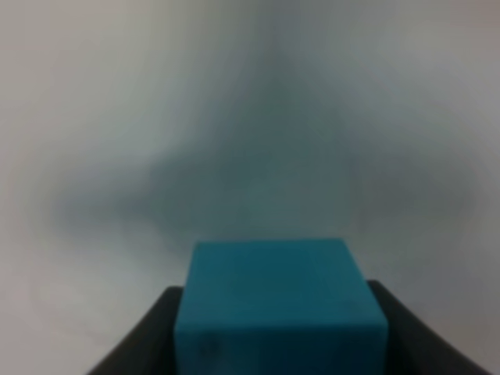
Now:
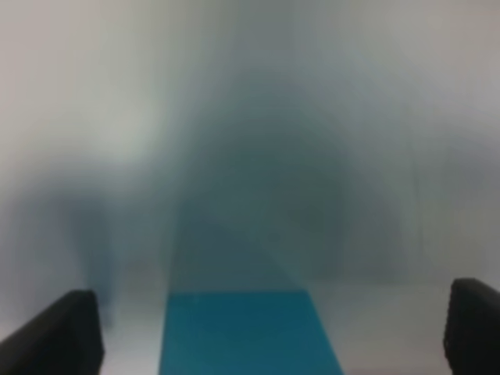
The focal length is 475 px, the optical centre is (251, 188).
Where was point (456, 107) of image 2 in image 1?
[380, 120]
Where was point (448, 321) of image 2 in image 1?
on the gripper
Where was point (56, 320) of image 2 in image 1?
on the gripper
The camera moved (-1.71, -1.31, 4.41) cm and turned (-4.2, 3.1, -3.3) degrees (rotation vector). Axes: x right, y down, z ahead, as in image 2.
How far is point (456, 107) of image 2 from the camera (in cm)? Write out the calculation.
Same point in image 1: (380, 120)
Lens distortion: small
Corrected for the turn = (380, 120) rotated by (4.2, -3.1, 3.3) degrees = (359, 92)
Parallax in x = 359 − 456 = -97 px
Pixels from centre = 359 − 251 = 108 px
Depth = (focal length × move right − pixels from centre × move ahead) ÷ parallax = (475 × (-1.71) − 108 × 4.41) ÷ (-97) = (-812.25 − 476.28) ÷ (-97) = -1288.53 ÷ (-97) = 13.3 cm
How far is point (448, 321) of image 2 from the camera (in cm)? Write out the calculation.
Same point in image 1: it moves with the camera, so can't triangulate
Estimated depth ≈ 11.9 cm
